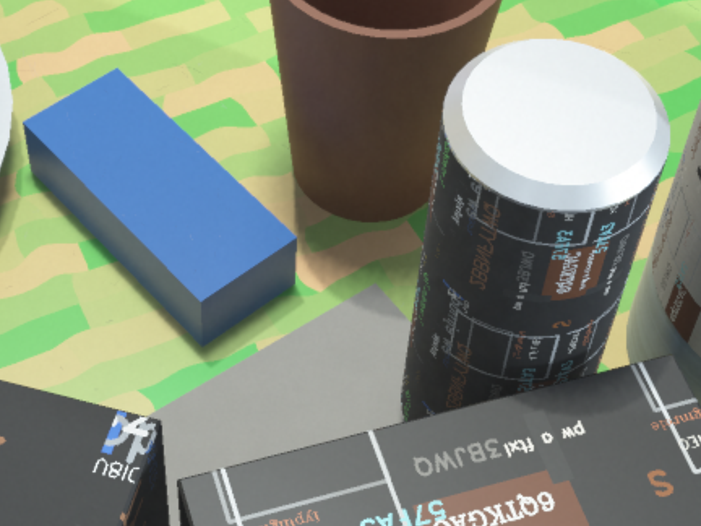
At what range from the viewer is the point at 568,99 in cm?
36.8

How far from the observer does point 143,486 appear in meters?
0.382

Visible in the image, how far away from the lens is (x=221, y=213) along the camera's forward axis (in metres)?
0.484

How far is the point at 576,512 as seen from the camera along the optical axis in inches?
14.66

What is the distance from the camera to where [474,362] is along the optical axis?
410 millimetres

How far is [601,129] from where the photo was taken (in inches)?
14.32

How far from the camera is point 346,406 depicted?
0.473m

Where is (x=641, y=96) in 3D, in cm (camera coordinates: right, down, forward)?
(6.8, -3.9, 37.0)

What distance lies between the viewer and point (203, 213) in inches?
19.06

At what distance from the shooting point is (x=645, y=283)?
0.471m
